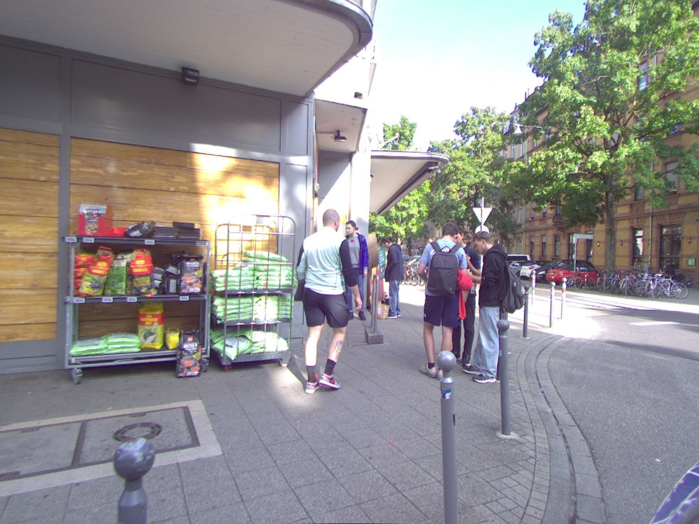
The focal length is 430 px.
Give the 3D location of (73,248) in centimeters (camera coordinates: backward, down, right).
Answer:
(-434, -13, -275)

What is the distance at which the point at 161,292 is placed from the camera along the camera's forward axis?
15.5 ft

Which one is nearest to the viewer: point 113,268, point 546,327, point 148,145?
point 113,268

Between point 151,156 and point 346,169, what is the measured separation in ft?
16.6

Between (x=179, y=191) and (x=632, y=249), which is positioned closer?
(x=179, y=191)

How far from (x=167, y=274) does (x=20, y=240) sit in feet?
4.85

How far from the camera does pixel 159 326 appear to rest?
4826 mm

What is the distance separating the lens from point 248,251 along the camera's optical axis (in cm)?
497

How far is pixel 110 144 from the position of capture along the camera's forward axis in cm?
494

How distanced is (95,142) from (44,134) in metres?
0.47

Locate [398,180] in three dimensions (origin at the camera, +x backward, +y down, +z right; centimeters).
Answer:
(-1321, -240, 149)

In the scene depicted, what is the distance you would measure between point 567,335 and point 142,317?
287 inches

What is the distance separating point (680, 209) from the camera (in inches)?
1006

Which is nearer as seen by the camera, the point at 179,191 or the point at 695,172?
the point at 179,191

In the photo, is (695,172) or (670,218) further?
(670,218)

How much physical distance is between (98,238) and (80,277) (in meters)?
0.42

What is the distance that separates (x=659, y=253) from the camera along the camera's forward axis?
27.3 metres

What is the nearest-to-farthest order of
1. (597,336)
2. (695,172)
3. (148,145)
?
(148,145)
(597,336)
(695,172)

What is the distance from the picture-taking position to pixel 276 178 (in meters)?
5.84

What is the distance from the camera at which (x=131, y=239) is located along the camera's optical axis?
14.7 feet

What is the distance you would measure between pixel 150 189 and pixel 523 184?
25.3 m

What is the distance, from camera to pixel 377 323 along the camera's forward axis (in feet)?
26.2

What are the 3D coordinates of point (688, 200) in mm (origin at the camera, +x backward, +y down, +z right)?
(-25142, -3457, 19819)
